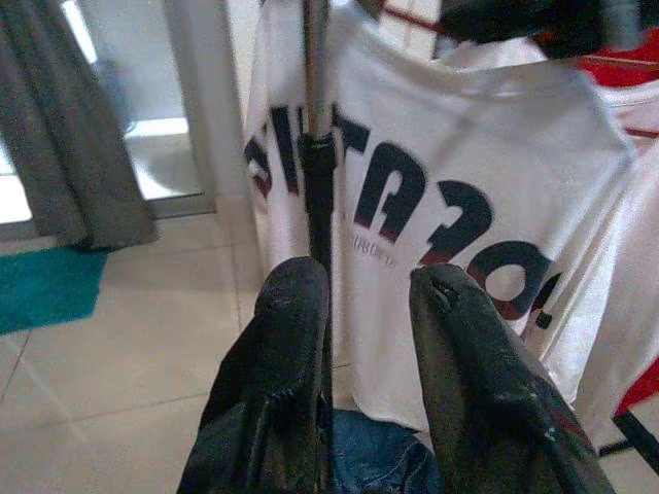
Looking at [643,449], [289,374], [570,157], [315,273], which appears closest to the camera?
[289,374]

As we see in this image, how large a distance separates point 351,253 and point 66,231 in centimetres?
99.4

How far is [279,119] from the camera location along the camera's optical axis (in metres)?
0.38

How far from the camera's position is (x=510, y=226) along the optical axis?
355mm

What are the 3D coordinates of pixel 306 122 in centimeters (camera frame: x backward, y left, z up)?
(-34.3, 2.3, 10.3)

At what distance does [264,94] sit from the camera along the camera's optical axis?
15.04 inches

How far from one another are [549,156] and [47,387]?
109.4 centimetres

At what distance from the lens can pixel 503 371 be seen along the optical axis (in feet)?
0.20

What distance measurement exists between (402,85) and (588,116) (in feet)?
0.44

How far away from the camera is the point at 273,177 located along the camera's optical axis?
42.9cm

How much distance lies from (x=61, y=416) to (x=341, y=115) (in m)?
0.93

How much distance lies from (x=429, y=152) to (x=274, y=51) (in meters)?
0.15

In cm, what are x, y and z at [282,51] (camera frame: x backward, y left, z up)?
(-33.6, 4.1, 15.9)

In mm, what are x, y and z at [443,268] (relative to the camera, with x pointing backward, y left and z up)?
(-91, -23, -4)

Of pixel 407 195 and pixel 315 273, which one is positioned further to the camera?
pixel 407 195

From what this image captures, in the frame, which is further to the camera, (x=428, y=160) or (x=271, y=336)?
(x=428, y=160)

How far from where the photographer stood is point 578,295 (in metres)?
0.34

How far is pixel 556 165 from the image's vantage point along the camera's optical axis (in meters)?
0.31

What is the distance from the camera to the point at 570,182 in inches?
12.26

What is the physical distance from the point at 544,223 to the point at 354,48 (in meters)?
0.20

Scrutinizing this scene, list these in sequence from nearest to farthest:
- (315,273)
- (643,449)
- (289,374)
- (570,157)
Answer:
(289,374)
(315,273)
(570,157)
(643,449)

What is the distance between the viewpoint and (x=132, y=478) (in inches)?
32.28

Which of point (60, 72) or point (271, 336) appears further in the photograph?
point (60, 72)
